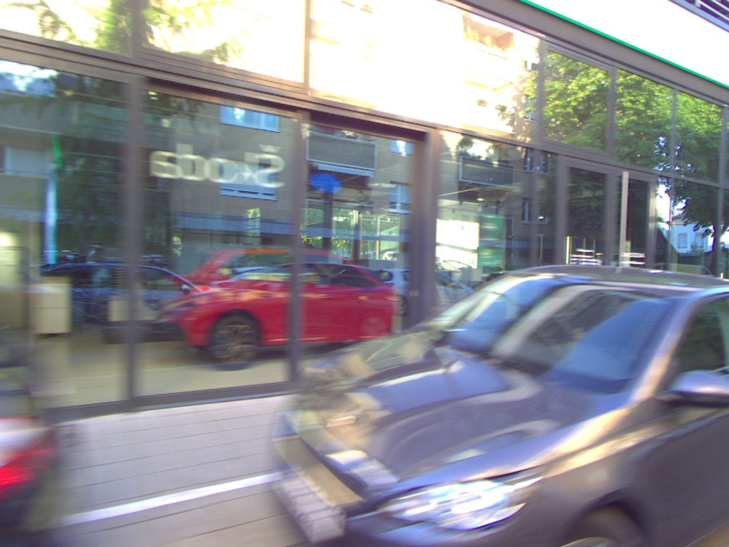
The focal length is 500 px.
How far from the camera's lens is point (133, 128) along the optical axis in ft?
14.7

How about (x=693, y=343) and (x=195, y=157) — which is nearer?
(x=693, y=343)

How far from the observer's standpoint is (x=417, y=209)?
619cm

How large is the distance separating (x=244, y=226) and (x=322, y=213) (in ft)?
12.2

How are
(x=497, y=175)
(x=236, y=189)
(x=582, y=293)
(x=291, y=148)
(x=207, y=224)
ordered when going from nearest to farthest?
(x=582, y=293) → (x=291, y=148) → (x=207, y=224) → (x=236, y=189) → (x=497, y=175)

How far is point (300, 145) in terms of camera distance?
5261 mm

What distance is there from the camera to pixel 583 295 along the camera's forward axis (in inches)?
116

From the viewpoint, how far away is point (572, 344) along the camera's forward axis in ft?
11.8

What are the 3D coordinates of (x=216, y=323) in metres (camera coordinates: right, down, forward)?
(-2.07, 0.67, 7.03)

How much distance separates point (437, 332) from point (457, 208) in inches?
895

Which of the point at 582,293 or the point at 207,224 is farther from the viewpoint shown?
the point at 207,224

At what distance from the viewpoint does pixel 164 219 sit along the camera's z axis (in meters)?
18.1

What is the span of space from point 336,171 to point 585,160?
17261mm

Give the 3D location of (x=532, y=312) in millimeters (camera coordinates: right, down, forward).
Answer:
(1346, 297, 3935)

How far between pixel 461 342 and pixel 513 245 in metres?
26.2

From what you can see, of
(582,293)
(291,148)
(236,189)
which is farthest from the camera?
(236,189)

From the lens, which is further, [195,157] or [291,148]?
[195,157]

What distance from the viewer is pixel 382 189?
2373 cm

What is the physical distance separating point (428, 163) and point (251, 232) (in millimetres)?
15494

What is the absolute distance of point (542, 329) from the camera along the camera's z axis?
4.00 m

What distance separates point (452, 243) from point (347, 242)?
5410mm

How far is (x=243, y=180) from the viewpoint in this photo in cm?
2050

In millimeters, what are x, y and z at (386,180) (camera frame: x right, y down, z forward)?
(1063, -4300, 23891)
